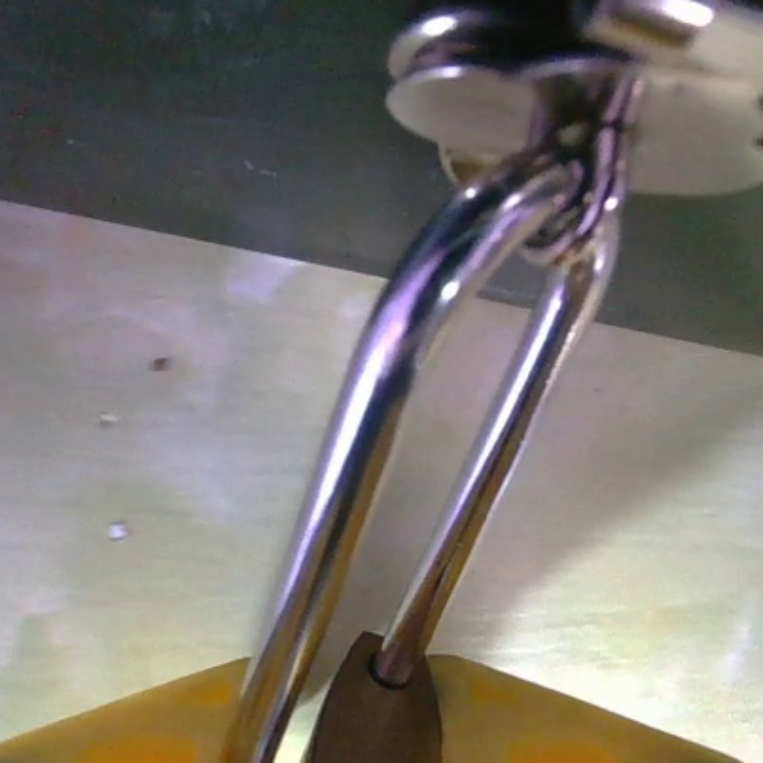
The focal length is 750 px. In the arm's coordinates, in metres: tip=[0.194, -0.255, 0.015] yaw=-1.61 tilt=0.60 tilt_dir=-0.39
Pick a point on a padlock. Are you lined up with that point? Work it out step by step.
Padlock: pixel (375, 760)
Where the gripper would land, going straight down: (343, 648)
Gap right in the image ≈ 0.000 m
Gap up in the image ≈ -0.007 m
Image right, in the arm's axes = (cos(yaw), sin(yaw)) = (cos(-1.61), sin(-1.61)) = (-0.039, -0.999)
Image up, in the arm's axes = (-sin(yaw), cos(yaw)) = (0.999, -0.039)
Move = gap right * image right + gap up * image up = 0.000 * (-0.039, -0.999) + (-0.007) * (0.999, -0.039) = (-0.007, 0.000) m
New position = tip + move = (0.194, -0.255) + (-0.007, 0.000) = (0.187, -0.255) m
Length of the move = sqrt((-0.007)^2 + 0.000^2) = 0.007 m
Lined up (within 0.02 m)? 0.007 < 0.02, so yes
